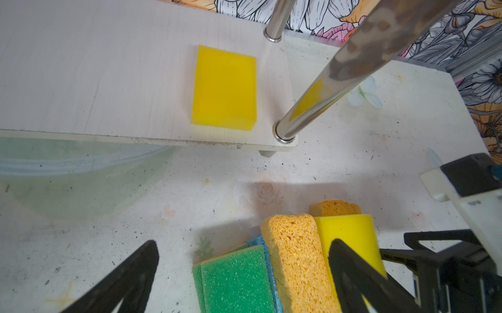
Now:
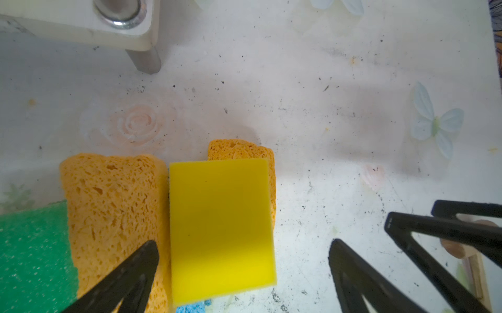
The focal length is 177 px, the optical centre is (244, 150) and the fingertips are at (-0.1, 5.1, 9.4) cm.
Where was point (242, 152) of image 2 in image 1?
[341, 208]
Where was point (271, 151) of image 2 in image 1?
[358, 206]
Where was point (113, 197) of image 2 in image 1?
[296, 242]
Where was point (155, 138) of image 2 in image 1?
[276, 199]
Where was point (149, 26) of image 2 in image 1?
[298, 141]
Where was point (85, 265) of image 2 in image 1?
[292, 285]
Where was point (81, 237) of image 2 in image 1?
[288, 267]
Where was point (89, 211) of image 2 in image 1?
[287, 250]
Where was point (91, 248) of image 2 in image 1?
[292, 274]
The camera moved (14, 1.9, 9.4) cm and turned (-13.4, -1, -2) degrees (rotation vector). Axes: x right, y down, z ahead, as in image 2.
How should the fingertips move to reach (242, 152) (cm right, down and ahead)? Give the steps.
Match in image 1: (341, 208)
Lens distortion: small
Corrected for the turn = (341, 208) rotated by (13.4, 1, 2) degrees = (339, 168)
Shift in x = 339 - 242 = 97 px
Pixels from centre = 339 - 244 = 95 px
Depth = (focal length * move right - pixels from centre * move ahead) / shift = (177 * 14 - 95 * 9.4) / 97 = (2478 - 893) / 97 = 1585 / 97 = 16.3 cm
Right of the camera = (x - centre x) * depth / focal length = (242 - 244) * 16.3 / 177 = -0.2 cm
Down from the camera = (y - centre y) * depth / focal length = (152 - 150) * 16.3 / 177 = 0.2 cm
Offset = (right, down, depth) - fingertips = (-0.2, 0.2, 16.3) - (-0.1, 5.1, 9.4) = (-0.1, -4.9, 6.9) cm
Would closing now pinch that exact spot? no
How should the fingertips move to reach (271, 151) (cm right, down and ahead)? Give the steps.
Match in image 1: (358, 206)
Lens distortion: small
Corrected for the turn = (358, 206) rotated by (13.4, 1, 2) degrees = (356, 167)
Shift in x = 356 - 271 = 85 px
Pixels from centre = 356 - 244 = 112 px
Depth = (focal length * move right - pixels from centre * move ahead) / shift = (177 * 14 - 112 * 9.4) / 85 = (2478 - 1052.8) / 85 = 1425.2 / 85 = 16.8 cm
Right of the camera = (x - centre x) * depth / focal length = (271 - 244) * 16.8 / 177 = 2.6 cm
Down from the camera = (y - centre y) * depth / focal length = (151 - 150) * 16.8 / 177 = 0.1 cm
Offset = (right, down, depth) - fingertips = (2.6, 0.1, 16.8) - (-0.1, 5.1, 9.4) = (2.7, -5.0, 7.4) cm
Would closing now pinch that exact spot? no
